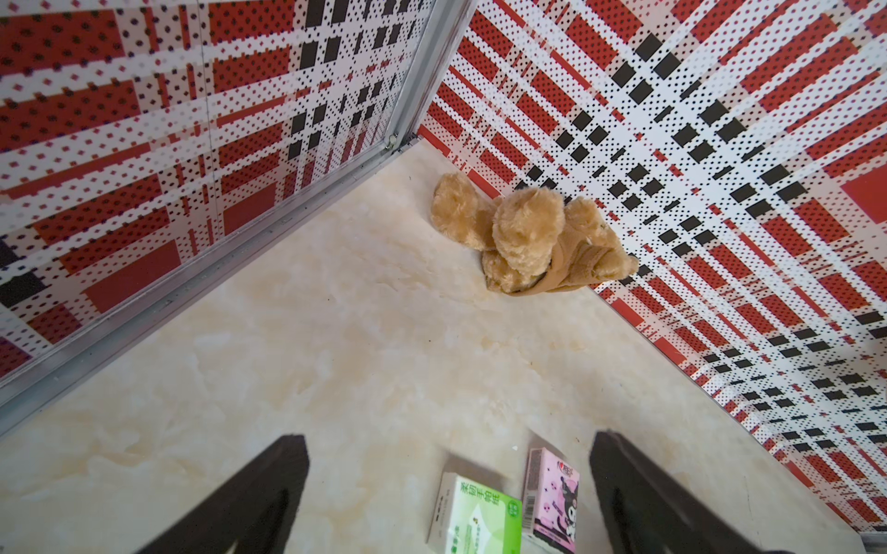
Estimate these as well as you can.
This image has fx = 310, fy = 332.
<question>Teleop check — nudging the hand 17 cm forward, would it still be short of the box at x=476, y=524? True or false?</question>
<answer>false</answer>
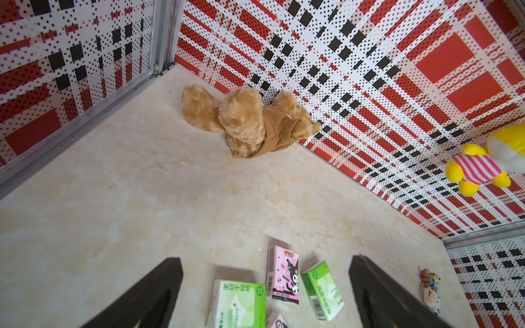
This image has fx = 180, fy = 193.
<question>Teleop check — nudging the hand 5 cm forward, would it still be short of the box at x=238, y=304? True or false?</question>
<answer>true</answer>
